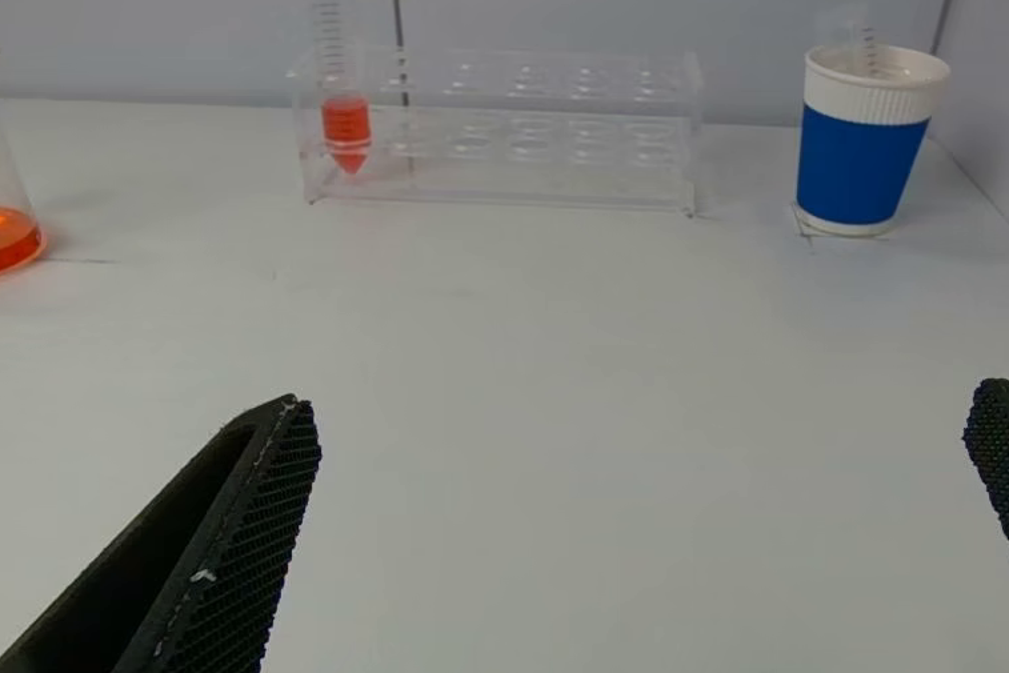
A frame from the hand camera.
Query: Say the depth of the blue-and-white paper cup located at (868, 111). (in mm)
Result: Approx. 454 mm.
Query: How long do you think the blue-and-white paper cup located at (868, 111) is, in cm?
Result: Approx. 10.9 cm.
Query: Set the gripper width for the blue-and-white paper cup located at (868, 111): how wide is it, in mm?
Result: Approx. 63 mm.
